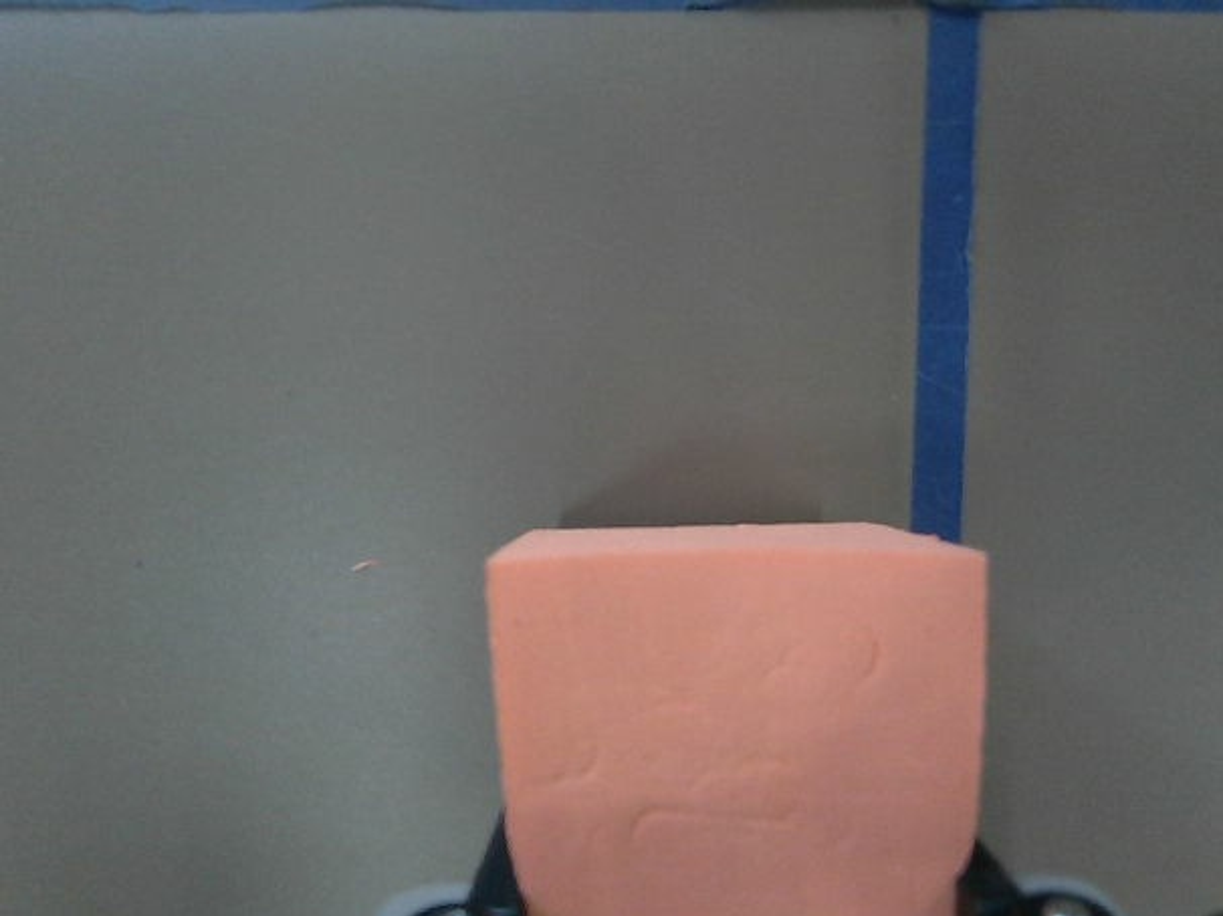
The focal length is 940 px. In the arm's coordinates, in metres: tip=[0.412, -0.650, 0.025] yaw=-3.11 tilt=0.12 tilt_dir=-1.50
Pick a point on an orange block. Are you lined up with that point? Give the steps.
Orange block: pixel (741, 705)
Spot straight below the gripper: (720, 824)
Error right in the image ≈ 0.001 m
Error up in the image ≈ 0.030 m
Image right, in the arm's axes = (cos(yaw), sin(yaw)) = (cos(-3.11), sin(-3.11)) = (-1.000, -0.032)
Image up, in the arm's axes = (-sin(yaw), cos(yaw)) = (0.032, -1.000)
Move = error right × image right + error up × image up = 0.001 × (-1.000, -0.032) + 0.030 × (0.032, -1.000) = (0.000, -0.030) m
Target = tip + move = (0.412, -0.650) + (0.000, -0.030) = (0.412, -0.680) m
Distance to move = √(0.000² + (-0.030)²) = 0.030 m
Lined up (within 0.02 m)? 0.030 ≥ 0.02, so no
